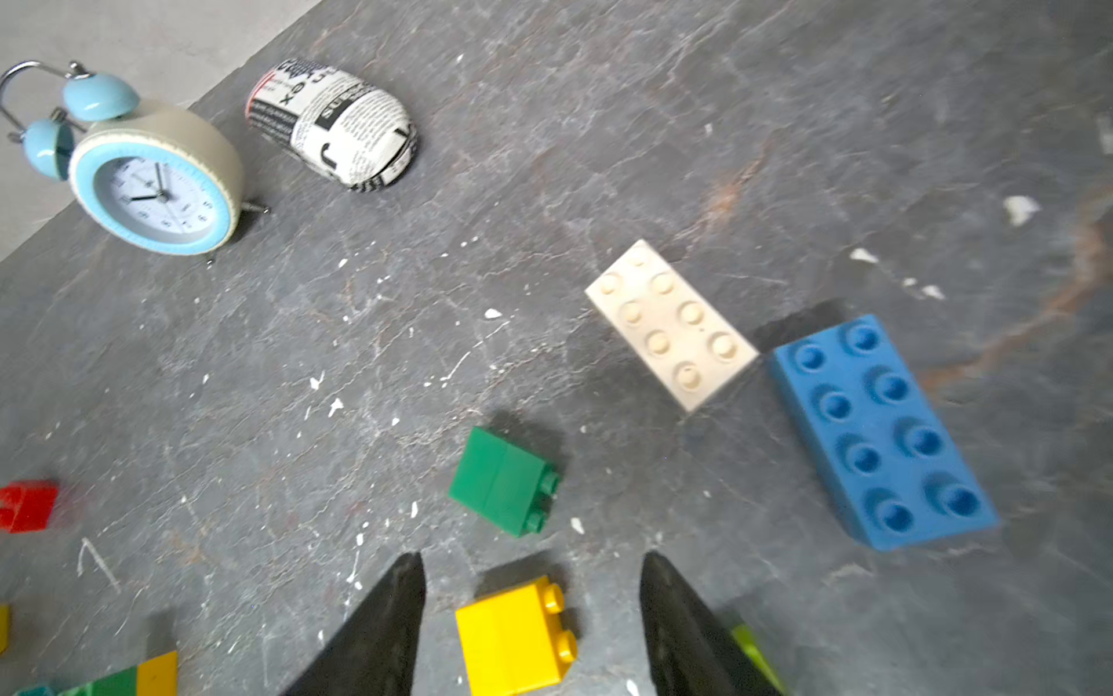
Range to the dark green brick at [503, 481]? (in cm)

16.8cm.

the long white brick at [669, 323] how wide
(in cm)

3.3cm.

Determine the length of the long white brick at [669, 323]. (in cm)

6.3cm.

Between the dark green brick at [503, 481] and the long blue brick at [879, 434], what's the distance? (in cm)

13.3cm.

